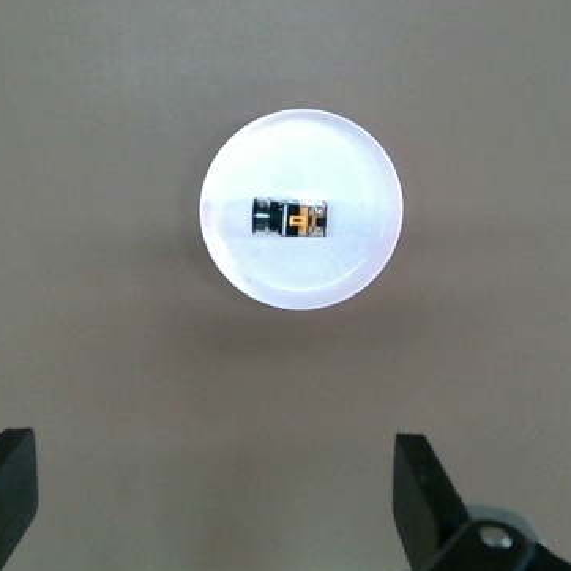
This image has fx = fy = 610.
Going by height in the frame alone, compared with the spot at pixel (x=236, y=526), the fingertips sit higher.
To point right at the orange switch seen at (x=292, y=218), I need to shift 4.4cm right and 2.0cm up.
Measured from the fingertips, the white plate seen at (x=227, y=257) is 41.3cm away.
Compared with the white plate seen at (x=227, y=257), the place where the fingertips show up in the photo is lower.
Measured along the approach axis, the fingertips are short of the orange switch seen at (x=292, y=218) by 40.5cm.
